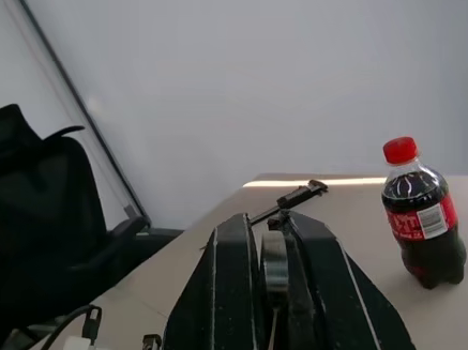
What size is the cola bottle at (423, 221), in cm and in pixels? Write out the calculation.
Real span ≈ 14.4 cm
Edges: (397, 138), (443, 282)
Span in pixels = √((443 - 397)² + (282 - 138)²) = 151 px
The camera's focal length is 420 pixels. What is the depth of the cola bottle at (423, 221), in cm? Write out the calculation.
Depth = focal length × real span / span in pixels = 420 × 14.4 / 151 = 40.1 cm
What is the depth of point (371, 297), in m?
0.067
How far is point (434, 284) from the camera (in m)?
0.404
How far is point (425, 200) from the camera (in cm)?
36.9
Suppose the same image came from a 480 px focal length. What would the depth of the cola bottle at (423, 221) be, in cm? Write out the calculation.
Depth = focal length × real span / span in pixels = 480 × 14.4 / 151 = 45.8 cm
